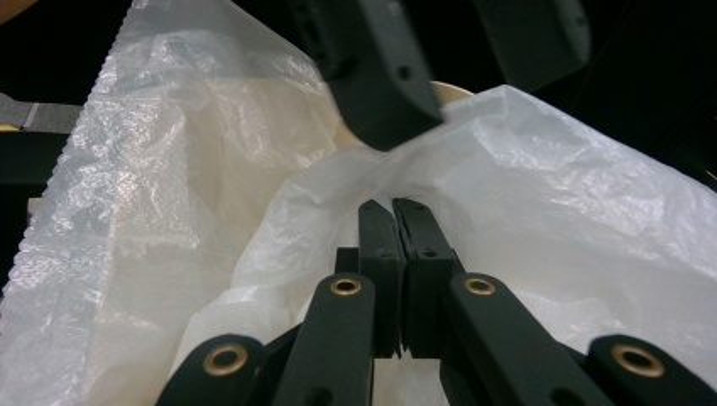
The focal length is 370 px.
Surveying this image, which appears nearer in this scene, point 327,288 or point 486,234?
point 327,288

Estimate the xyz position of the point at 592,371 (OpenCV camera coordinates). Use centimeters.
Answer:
(3.5, 2.5, 5.3)

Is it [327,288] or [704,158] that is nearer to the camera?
[327,288]

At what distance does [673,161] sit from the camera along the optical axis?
60.79 inches

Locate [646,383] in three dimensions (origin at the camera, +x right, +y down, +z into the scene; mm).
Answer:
(38, 24, 48)

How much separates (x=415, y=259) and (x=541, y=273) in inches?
1.71

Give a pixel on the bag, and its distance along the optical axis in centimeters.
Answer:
(541, 178), 9.7 centimeters

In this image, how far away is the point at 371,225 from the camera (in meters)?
0.092

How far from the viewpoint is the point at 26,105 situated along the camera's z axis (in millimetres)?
1355

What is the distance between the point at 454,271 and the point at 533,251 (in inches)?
1.17

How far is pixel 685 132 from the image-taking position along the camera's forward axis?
1345mm

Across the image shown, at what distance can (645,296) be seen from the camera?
92 millimetres

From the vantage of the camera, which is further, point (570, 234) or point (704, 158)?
point (704, 158)

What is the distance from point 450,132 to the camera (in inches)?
3.81

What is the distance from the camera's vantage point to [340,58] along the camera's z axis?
0.066 metres

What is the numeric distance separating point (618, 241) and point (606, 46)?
162.3 centimetres

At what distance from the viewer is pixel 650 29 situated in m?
1.223

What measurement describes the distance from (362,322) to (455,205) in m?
0.053
